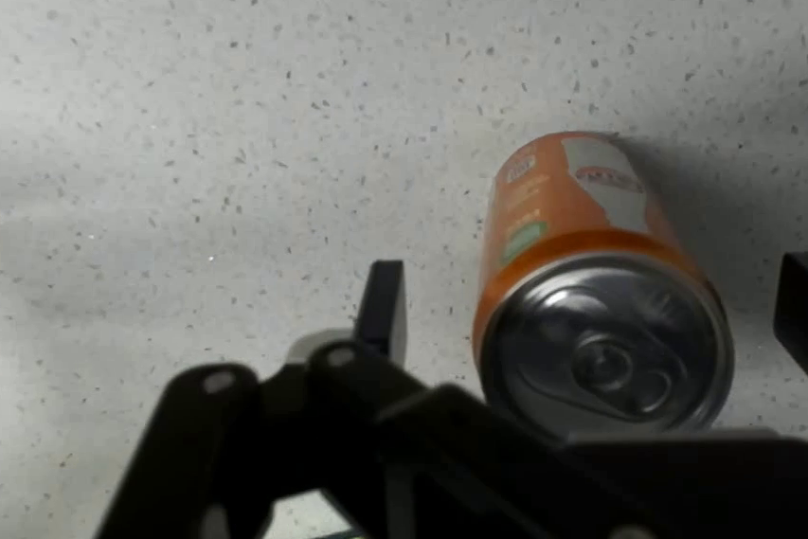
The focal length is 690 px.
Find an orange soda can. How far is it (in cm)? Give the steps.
Pixel: (598, 284)
Endpoints: (479, 294), (704, 274)
Apparent size = √((704 − 479)² + (294 − 274)²) = 226 px
Real size ≈ 4.6 cm
Distance = focal length × real size ÷ apparent size = 690 × 4.6 ÷ 226 = 14.0 cm
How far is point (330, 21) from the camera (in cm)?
23.2
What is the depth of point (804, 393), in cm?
26.7
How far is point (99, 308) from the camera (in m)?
0.273
